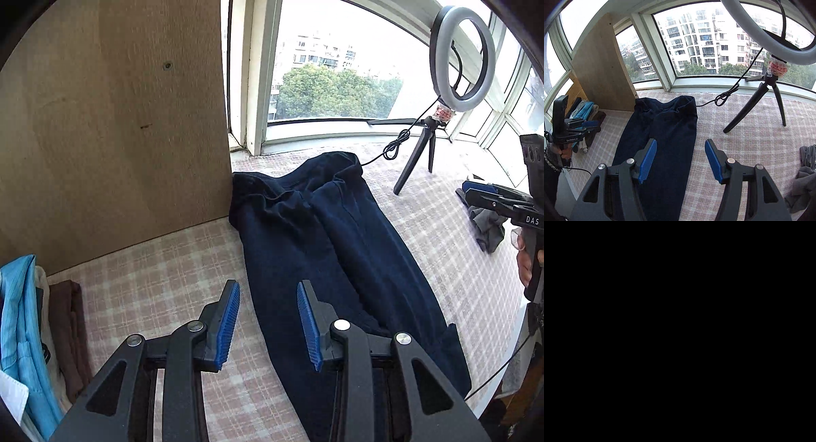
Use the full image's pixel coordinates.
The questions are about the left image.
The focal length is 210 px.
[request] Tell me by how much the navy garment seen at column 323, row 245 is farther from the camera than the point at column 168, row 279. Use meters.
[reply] 0.044 m
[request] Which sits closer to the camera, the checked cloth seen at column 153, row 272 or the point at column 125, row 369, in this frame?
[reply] the point at column 125, row 369
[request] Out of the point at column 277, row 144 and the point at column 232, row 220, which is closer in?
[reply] the point at column 232, row 220
